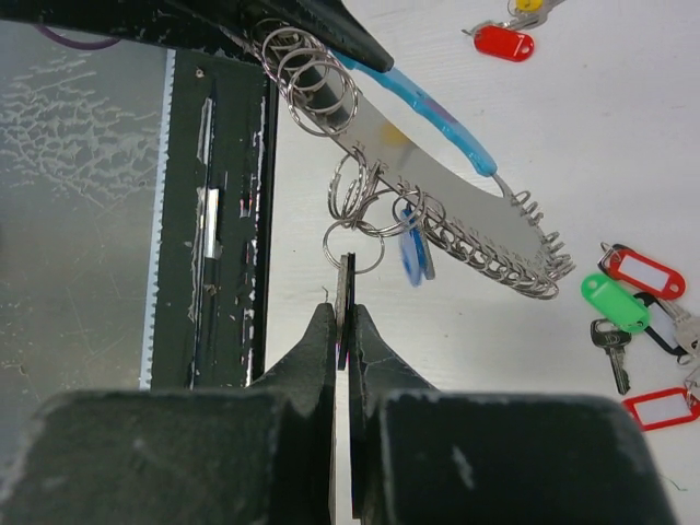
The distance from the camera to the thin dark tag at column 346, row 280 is 4.9 inches.
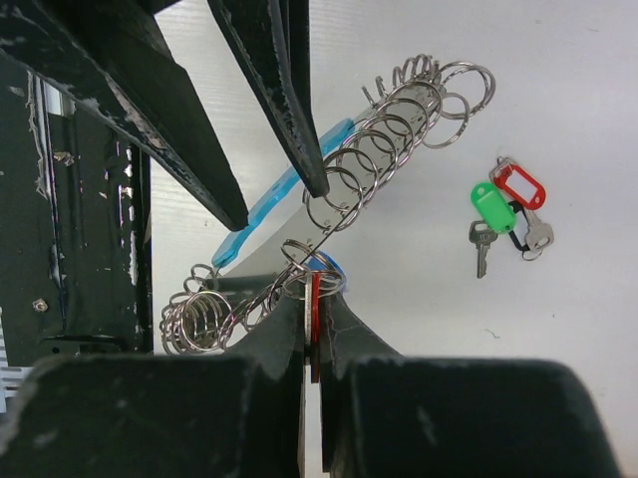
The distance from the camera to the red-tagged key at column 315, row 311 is 4.2 inches.
